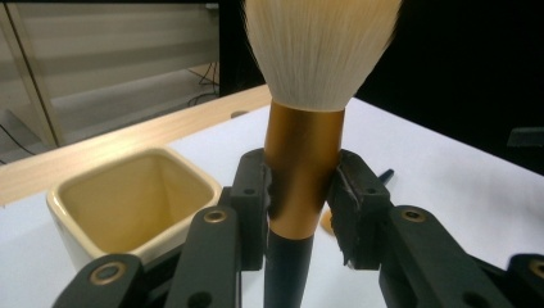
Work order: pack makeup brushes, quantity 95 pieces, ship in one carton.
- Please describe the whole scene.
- A black two-fingered gripper holds a large brush with pale bristles upright over a white surface. A cream, square-sided container stands to the left, and a small dark-tipped object is partly hidden behind the gripper. The background has a strip of light wood, a pale panelled area with some cables, and a large black area.
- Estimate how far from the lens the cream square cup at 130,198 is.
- Roughly 20.9 cm.
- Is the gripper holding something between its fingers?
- Yes, an object is held between its two fingers.
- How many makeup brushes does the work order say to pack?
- 95 pieces
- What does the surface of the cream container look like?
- It is smooth, plain and slightly shiny, with no pattern on it.
